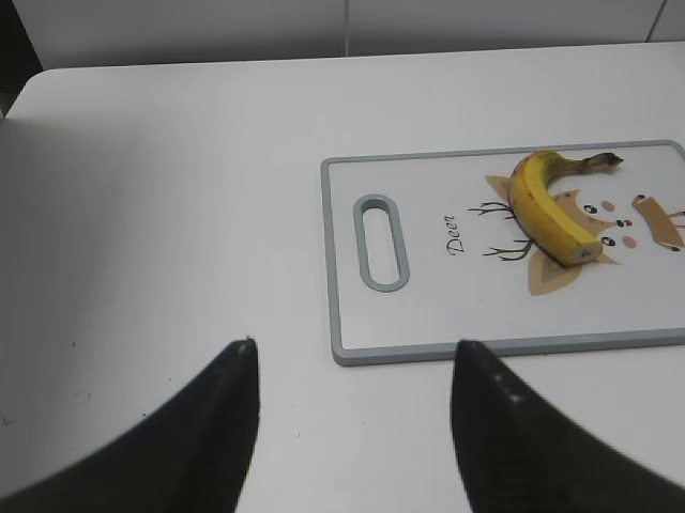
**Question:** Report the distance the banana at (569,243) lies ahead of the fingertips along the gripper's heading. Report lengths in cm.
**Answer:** 29.5

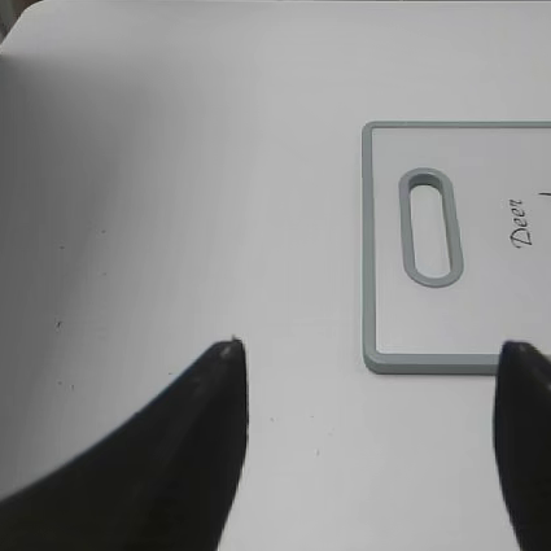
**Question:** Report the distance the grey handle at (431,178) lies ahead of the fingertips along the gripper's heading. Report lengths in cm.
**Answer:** 37.3

